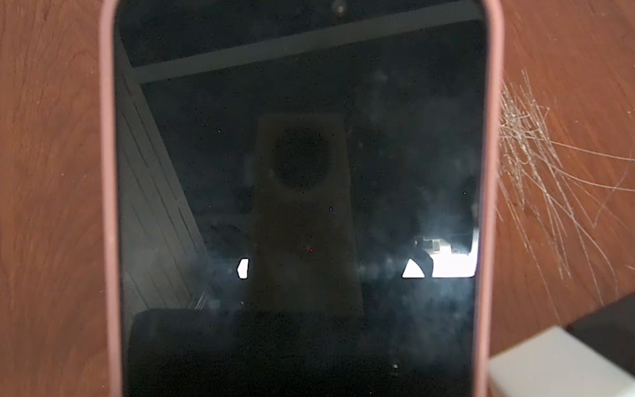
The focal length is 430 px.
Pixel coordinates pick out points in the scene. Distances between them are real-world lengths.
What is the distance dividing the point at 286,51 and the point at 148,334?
61 millimetres

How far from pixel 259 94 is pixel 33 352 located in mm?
221

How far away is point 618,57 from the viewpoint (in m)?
0.468

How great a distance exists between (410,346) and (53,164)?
0.258 m

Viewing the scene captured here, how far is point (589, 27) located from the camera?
0.477 metres

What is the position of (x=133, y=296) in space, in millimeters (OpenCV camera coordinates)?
(-38, 19, 88)

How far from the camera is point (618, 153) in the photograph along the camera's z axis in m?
0.406

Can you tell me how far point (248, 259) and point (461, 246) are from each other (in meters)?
0.044

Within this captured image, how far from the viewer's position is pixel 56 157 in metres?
0.269

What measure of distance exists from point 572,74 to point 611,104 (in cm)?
4.5

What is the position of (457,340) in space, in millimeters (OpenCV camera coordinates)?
(30, 29, 96)

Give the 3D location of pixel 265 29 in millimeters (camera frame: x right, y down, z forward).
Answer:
(-10, -29, 79)

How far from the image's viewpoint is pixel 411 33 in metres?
0.079

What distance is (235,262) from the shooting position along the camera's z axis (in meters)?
0.090

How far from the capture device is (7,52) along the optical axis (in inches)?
11.41

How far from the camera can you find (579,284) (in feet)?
1.097

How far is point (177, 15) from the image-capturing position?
0.251 ft

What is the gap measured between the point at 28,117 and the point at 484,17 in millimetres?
296
